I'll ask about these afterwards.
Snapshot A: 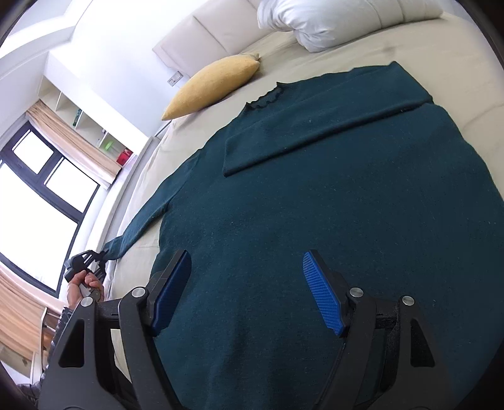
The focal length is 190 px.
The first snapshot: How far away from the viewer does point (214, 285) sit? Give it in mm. Approximately 214 millimeters.
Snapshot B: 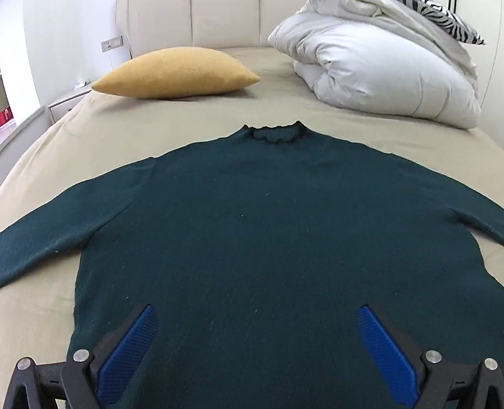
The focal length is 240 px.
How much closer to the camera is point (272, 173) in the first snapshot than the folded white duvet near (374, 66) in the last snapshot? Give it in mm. 158 millimeters.
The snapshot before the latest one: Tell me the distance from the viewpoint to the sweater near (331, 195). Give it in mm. Approximately 187 millimeters.
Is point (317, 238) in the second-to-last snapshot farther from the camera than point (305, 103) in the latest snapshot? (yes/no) No.
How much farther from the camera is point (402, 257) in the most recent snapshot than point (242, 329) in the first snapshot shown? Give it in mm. 49 millimeters.
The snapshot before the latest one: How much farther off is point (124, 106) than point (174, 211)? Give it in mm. Approximately 1314 millimeters.
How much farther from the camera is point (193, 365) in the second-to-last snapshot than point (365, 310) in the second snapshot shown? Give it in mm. 66 millimeters.
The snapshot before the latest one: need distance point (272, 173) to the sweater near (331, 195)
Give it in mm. Approximately 95 millimeters.
